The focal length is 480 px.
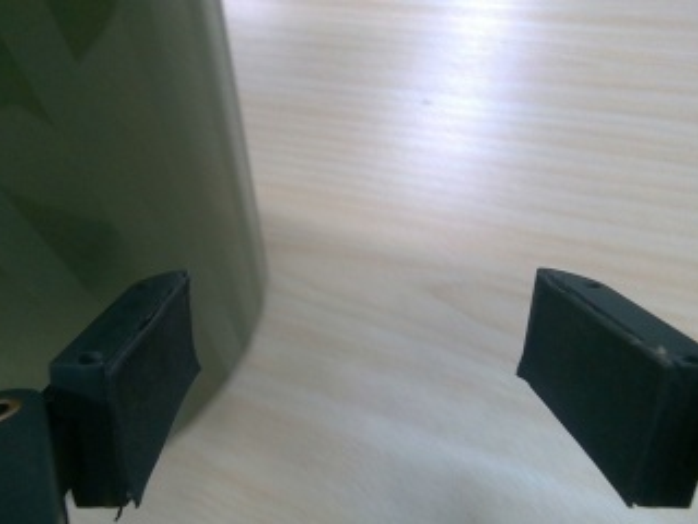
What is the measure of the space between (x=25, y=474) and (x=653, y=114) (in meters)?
0.283

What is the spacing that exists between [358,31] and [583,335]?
0.933ft

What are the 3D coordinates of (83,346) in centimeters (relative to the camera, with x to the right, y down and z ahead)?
(-3.8, 1.2, 6.5)

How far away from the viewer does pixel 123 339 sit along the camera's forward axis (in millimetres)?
68

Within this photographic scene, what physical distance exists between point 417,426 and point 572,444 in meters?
0.047

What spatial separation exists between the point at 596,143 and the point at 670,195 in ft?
0.133

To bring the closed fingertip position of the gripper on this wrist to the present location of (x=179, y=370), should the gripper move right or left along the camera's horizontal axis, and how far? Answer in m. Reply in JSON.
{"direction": "left", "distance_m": 0.033}

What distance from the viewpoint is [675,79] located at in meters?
0.257

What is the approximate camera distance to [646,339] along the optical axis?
0.228 ft

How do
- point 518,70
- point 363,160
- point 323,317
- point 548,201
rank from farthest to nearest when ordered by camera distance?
point 518,70, point 363,160, point 548,201, point 323,317

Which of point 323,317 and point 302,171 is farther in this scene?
point 302,171

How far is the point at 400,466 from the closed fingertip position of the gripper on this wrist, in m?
0.069

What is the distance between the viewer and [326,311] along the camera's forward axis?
0.601 ft

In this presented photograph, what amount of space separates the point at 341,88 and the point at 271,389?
0.181 meters

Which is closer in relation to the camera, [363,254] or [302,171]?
[363,254]

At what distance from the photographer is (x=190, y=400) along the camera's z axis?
0.514ft

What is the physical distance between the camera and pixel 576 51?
0.279 m

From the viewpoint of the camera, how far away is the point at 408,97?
0.863ft

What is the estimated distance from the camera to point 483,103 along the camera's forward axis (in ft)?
0.837

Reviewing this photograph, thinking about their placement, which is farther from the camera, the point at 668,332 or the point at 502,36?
the point at 502,36

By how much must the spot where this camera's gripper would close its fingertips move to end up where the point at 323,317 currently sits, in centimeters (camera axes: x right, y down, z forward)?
(-1.1, 1.5, 6.9)

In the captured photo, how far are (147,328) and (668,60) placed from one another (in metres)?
0.308

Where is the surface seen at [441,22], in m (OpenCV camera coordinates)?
(0.059, -0.154, 0.310)

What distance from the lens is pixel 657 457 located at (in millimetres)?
68

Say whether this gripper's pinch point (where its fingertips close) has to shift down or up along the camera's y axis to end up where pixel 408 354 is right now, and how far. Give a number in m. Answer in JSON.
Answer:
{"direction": "down", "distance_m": 0.027}

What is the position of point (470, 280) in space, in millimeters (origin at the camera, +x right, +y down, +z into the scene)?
(47, 7, 188)

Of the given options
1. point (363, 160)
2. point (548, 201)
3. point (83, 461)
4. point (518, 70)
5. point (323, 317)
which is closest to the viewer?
point (83, 461)
